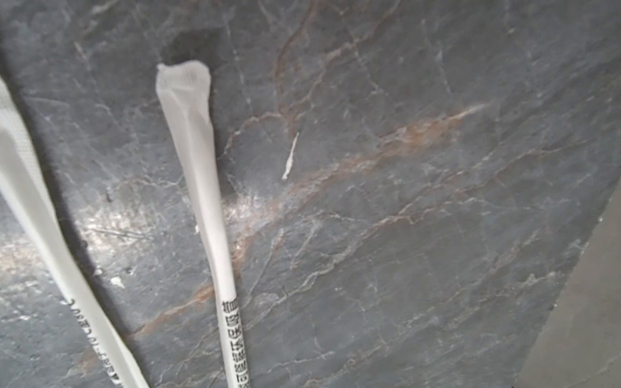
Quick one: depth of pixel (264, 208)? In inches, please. 4.8in.
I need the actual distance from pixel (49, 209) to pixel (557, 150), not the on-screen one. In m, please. 0.184m.
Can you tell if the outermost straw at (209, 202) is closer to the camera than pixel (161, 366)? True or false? True.
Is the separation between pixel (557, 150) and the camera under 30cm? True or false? True.
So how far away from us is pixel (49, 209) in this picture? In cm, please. 8.9cm.
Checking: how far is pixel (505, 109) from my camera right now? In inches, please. 5.4in.
